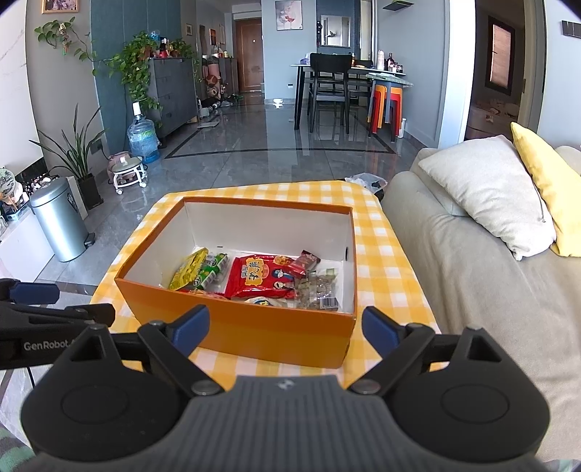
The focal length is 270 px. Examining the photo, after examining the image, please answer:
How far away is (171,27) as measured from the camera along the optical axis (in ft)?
8.551

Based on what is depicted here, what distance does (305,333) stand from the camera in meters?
0.280

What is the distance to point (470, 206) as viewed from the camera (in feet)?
1.877

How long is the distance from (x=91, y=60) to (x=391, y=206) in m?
2.488

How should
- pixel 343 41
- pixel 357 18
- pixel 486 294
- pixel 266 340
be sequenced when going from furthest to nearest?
pixel 343 41
pixel 357 18
pixel 486 294
pixel 266 340

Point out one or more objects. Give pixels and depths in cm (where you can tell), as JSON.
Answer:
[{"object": "box", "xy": [254, 326], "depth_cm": 28.8}, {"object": "yellow cushion", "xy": [544, 181]}, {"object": "beige sofa", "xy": [472, 276], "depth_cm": 48.3}, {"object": "pale cushion", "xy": [486, 192], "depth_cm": 53.4}]

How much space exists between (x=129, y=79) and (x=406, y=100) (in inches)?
111.94

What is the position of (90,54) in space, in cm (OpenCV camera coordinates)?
(-161.6, -156.6, 136.3)

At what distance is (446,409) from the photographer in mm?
45

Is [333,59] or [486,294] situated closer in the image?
[486,294]

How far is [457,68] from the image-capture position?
151.3 centimetres

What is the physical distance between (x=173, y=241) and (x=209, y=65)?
514.9cm

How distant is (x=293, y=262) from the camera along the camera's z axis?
1.386 feet

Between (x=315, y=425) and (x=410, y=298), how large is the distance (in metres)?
0.422

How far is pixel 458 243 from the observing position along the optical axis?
1.835 feet

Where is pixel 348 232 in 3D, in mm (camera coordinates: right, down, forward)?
(99, -20, 435)

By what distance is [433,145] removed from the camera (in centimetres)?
206.4

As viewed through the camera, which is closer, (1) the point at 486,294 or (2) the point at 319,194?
(1) the point at 486,294
